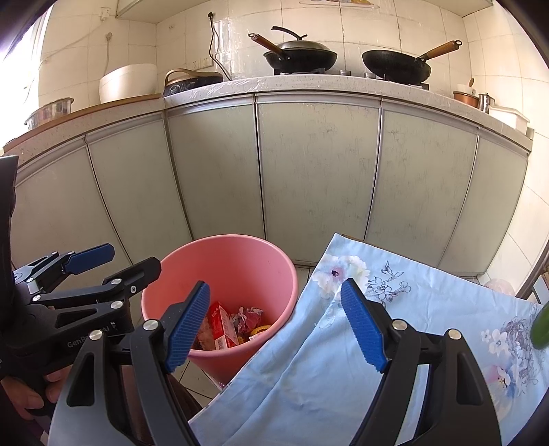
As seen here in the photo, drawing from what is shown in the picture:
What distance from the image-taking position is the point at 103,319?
0.071m

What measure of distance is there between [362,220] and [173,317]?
0.749 meters

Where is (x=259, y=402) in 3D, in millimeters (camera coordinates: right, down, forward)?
(-14, 166, 147)

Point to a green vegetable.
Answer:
[542, 329]

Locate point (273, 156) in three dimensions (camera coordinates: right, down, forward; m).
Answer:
(-0.003, -0.234, 0.689)

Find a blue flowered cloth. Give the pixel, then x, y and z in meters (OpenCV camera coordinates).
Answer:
(331, 360), at (0.061, 0.142, 0.185)

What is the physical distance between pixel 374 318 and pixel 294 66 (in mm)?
911

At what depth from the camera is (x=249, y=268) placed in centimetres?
38.5

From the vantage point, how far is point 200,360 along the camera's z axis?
19.2 cm

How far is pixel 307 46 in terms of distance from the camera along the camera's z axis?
0.604 metres

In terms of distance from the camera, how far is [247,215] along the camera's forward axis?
2.776 ft

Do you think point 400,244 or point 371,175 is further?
point 400,244

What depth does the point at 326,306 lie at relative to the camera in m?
0.242

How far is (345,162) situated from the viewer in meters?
0.636

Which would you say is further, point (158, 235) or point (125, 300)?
point (158, 235)

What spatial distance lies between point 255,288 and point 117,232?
506 mm

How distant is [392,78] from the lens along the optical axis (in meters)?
0.589

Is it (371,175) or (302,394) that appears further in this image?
(371,175)

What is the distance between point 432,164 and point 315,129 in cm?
41.6
